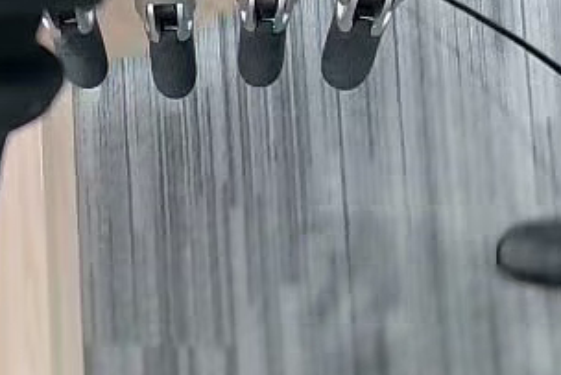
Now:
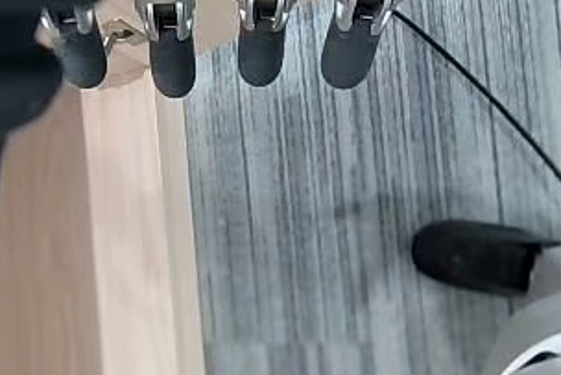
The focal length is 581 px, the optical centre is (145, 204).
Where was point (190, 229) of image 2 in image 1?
[76, 235]
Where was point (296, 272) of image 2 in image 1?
[169, 277]
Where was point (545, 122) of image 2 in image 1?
[381, 146]
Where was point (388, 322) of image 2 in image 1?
[247, 325]
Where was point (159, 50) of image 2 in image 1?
on the gripper
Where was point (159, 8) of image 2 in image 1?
on the gripper
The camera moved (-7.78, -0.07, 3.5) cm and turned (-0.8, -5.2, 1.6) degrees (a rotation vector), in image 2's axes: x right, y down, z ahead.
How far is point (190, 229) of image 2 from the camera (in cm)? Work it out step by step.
Same point in image 1: (76, 235)
Lens distortion: small
With the camera's turn undone = (76, 235) rotated by (0.8, 5.2, -1.6) degrees = (130, 228)
Disparity in x = 130 - 190 = -60 px
Pixels from centre = 130 - 145 = -15 px
Depth = (focal length · move right - pixels from centre · move ahead) / disparity = (581 · (-7.78) - (-15) · 3.5) / (-60) = (-4520.18 - (-52.5)) / (-60) = -4467.68 / (-60) = 74.5 cm
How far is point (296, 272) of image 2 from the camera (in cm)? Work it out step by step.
Same point in image 1: (169, 277)
Lens distortion: small
With the camera's turn undone = (169, 277) rotated by (0.8, 5.2, -1.6) degrees = (224, 268)
Disparity in x = 224 - 296 = -72 px
Pixels from centre = 224 - 145 = 79 px
Depth = (focal length · move right - pixels from centre · move ahead) / disparity = (581 · (-7.78) - 79 · 3.5) / (-72) = (-4520.18 - 276.5) / (-72) = -4796.68 / (-72) = 66.6 cm
